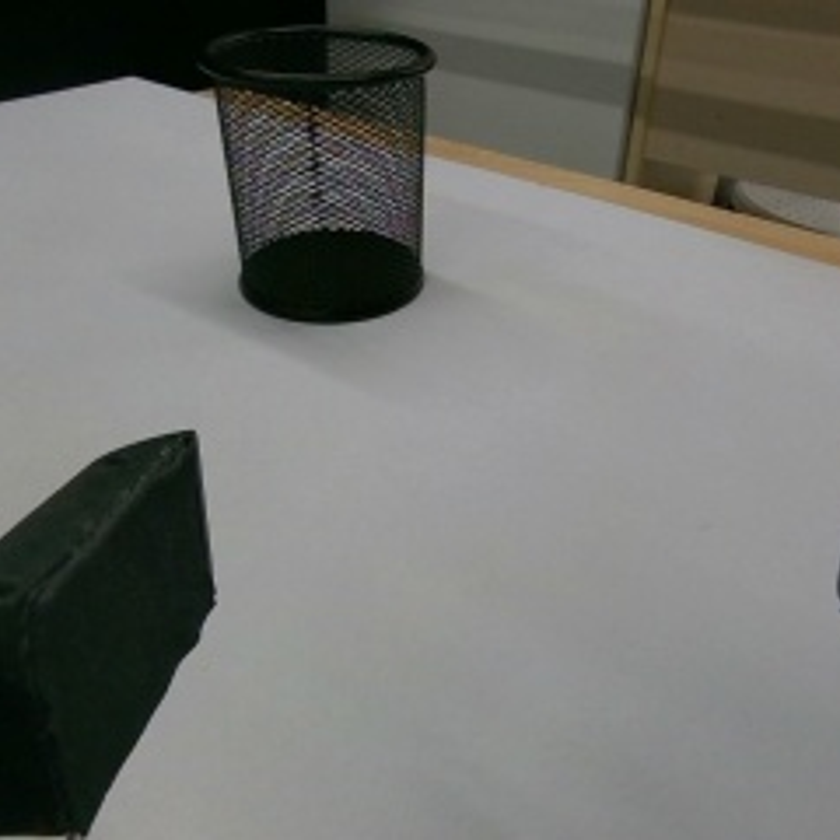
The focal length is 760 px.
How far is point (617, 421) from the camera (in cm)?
26.8
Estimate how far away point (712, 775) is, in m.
0.16
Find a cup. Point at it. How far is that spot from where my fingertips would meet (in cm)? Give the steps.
Where the fingertips would meet: at (517, 463), depth ≈ 11.2 cm
Cup: at (320, 166), depth ≈ 27.9 cm
Ahead = object depth - fingertip depth = 27.9 - 11.2 = 16.7 cm
Right of the fingertips ≈ -5.9 cm
Down from the fingertips ≈ -9.9 cm
Total distance = sqrt(ahead^2 + right^2 + down^2) = sqrt(16.7^2 + (-5.9)^2 + (-9.9)^2) = 20.3 cm
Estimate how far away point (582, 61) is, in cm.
142.0
